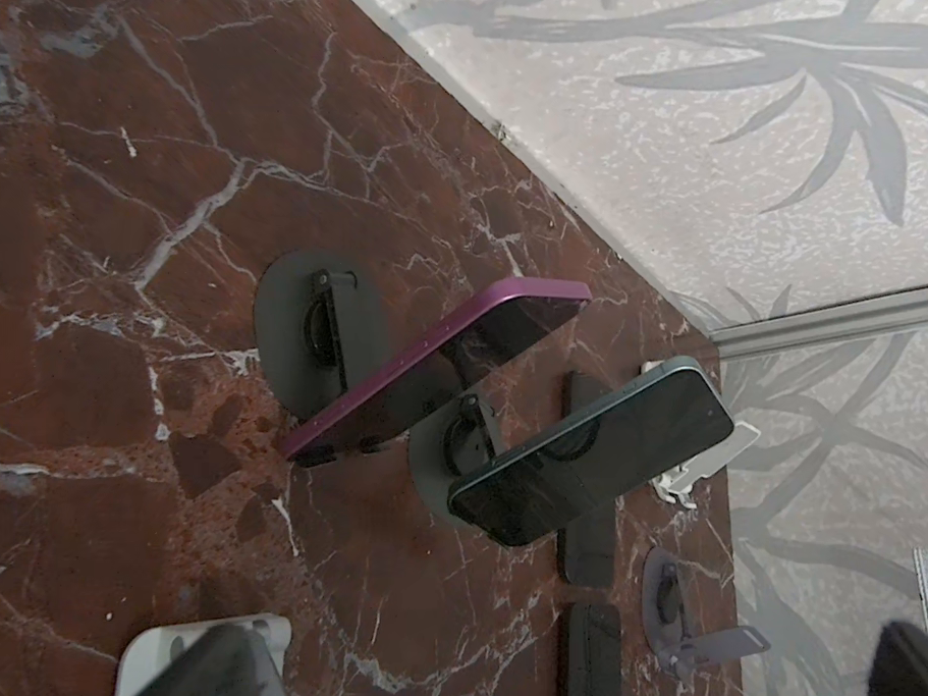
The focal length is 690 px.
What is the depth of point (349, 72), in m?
0.41
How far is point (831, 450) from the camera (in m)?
0.82
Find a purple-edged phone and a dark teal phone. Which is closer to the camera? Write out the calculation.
Purple-edged phone: at (516, 311), depth ≈ 26.8 cm
Dark teal phone: at (659, 421), depth ≈ 34.7 cm
Compare the depths: 26.8 < 34.7
Closer: purple-edged phone
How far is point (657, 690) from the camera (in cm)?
57.3
